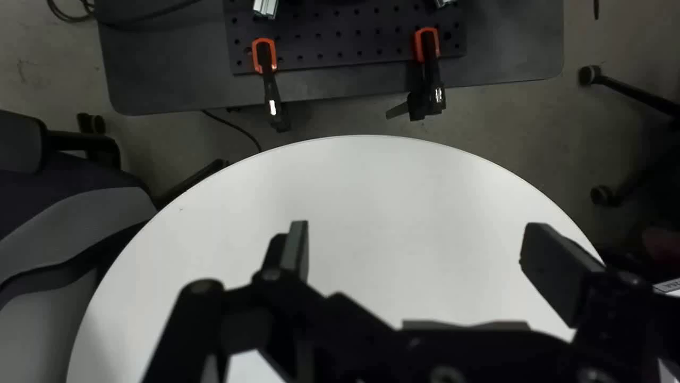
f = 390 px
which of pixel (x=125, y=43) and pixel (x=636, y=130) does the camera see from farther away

Pixel (x=636, y=130).

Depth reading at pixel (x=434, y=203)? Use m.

0.59 m.

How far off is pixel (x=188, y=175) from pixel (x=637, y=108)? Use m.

1.64 m.

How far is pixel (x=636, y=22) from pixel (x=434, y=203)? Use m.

1.33 m.

